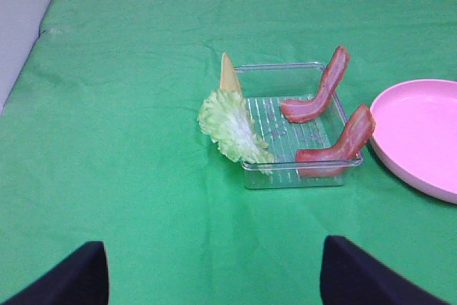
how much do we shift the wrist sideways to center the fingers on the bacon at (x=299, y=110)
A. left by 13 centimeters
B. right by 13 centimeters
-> B. right by 13 centimeters
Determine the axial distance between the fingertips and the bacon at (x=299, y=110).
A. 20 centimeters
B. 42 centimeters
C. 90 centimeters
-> B. 42 centimeters
